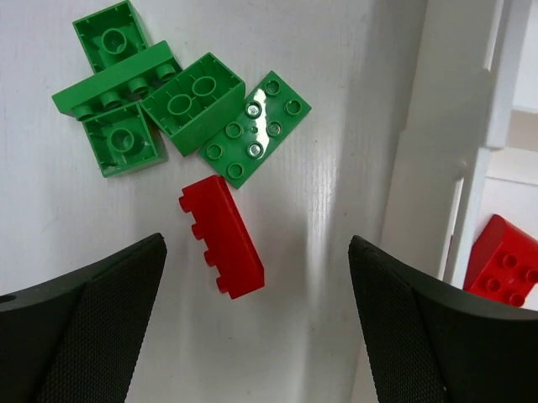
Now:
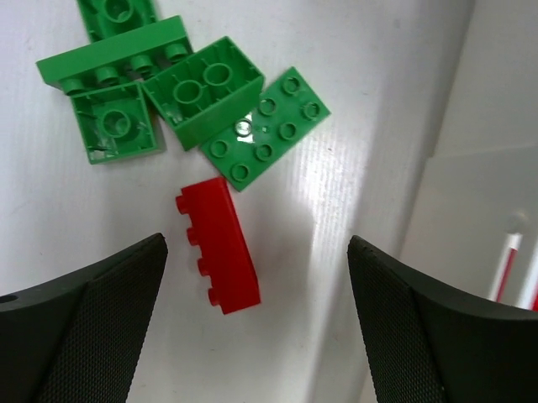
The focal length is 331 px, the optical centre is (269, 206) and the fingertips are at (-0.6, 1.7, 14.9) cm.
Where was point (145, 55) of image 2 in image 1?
[140, 78]
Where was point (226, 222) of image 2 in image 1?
[225, 215]
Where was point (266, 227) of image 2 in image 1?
[267, 218]
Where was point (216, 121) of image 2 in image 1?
[207, 127]
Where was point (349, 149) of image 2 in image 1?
[334, 139]
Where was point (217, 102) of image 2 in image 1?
[204, 109]
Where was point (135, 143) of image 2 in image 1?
[141, 155]
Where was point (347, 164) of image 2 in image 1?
[334, 153]
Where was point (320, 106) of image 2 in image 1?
[300, 102]
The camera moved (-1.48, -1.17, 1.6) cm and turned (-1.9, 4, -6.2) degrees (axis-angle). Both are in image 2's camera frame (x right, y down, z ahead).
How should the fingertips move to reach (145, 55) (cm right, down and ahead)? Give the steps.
In image 1: (140, 78)
Lens distortion: small
Without the rotation = (140, 78) rotated by (1.9, -4, 6.2) degrees = (127, 46)
Parallax in x = 127 - 145 = -18 px
Pixels from centre = 127 - 269 = -142 px
Depth = (focal length * move right - pixels from centre * move ahead) / parallax = (331 * (-1.48) - (-142) * 1.6) / (-18) = (-489.88 - (-227.2)) / (-18) = -262.68 / (-18) = 14.6 cm
Right of the camera = (x - centre x) * depth / focal length = (145 - 269) * 14.6 / 331 = -5.5 cm
Down from the camera = (y - centre y) * depth / focal length = (55 - 206) * 14.6 / 331 = -6.7 cm
Offset = (right, down, depth) - fingertips = (-5.5, -6.7, 14.6) - (-0.6, 1.7, 14.9) = (-4.9, -8.4, -0.3) cm
Is that point where the fingertips would close? no
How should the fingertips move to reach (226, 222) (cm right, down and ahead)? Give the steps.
In image 1: (225, 215)
Lens distortion: small
Without the rotation = (225, 215) rotated by (1.9, -4, 6.2) degrees = (201, 198)
Parallax in x = 201 - 226 = -25 px
Pixels from centre = 201 - 269 = -68 px
Depth = (focal length * move right - pixels from centre * move ahead) / parallax = (331 * (-1.48) - (-68) * 1.6) / (-25) = (-489.88 - (-108.8)) / (-25) = -381.08 / (-25) = 15.2 cm
Right of the camera = (x - centre x) * depth / focal length = (226 - 269) * 15.2 / 331 = -2.0 cm
Down from the camera = (y - centre y) * depth / focal length = (222 - 206) * 15.2 / 331 = 0.7 cm
Offset = (right, down, depth) - fingertips = (-2.0, 0.7, 15.2) - (-0.6, 1.7, 14.9) = (-1.4, -1.0, 0.3) cm
Is that point where the fingertips would close? maybe
